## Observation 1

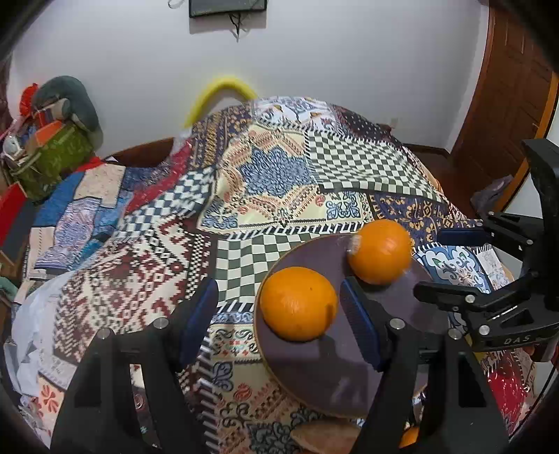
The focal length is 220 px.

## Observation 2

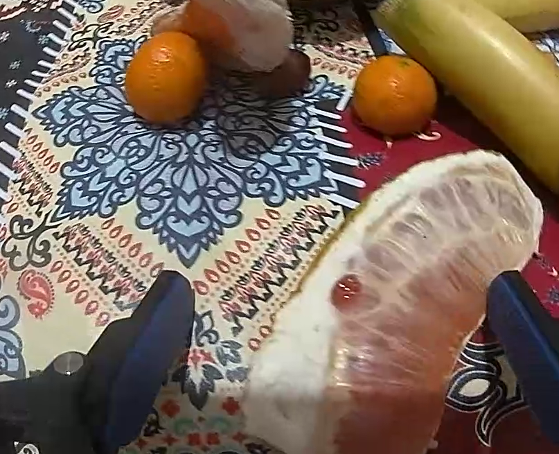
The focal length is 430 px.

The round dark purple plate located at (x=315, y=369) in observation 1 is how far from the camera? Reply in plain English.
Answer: Depth: 0.146m.
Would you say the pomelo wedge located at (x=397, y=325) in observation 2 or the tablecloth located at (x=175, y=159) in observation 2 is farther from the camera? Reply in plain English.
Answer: The more distant is the tablecloth.
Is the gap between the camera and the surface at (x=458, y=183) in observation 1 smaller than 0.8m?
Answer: No.
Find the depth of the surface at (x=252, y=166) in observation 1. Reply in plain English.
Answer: 0.348m or so.
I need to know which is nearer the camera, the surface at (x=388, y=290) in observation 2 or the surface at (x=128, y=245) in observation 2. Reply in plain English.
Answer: I'd say the surface at (x=388, y=290) in observation 2.
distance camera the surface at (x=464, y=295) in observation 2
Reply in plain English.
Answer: Somewhere near 0.110m.
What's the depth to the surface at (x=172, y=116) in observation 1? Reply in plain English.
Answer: Roughly 1.079m.
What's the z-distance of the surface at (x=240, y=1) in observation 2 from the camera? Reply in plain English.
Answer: Roughly 0.105m from the viewpoint.
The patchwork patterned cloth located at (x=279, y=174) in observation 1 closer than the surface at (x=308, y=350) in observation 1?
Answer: No.
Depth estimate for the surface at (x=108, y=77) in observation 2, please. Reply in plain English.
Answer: About 0.178m.
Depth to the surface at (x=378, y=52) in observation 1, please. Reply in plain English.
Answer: The camera is 0.944m from the surface at (x=378, y=52) in observation 1.
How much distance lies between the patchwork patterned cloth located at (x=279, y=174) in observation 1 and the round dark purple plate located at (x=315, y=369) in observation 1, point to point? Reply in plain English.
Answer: Estimated: 0.289m.
